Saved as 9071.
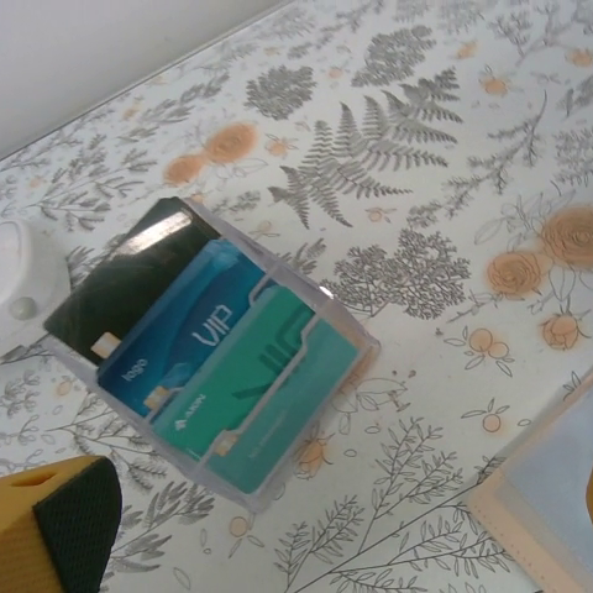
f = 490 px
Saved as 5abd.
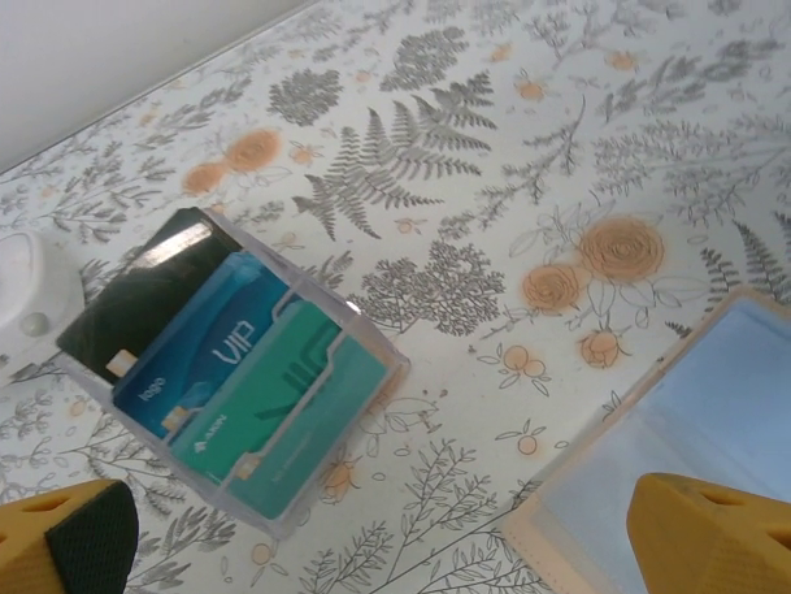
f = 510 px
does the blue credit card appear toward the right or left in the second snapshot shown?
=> left
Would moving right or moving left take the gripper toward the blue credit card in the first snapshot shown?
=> left
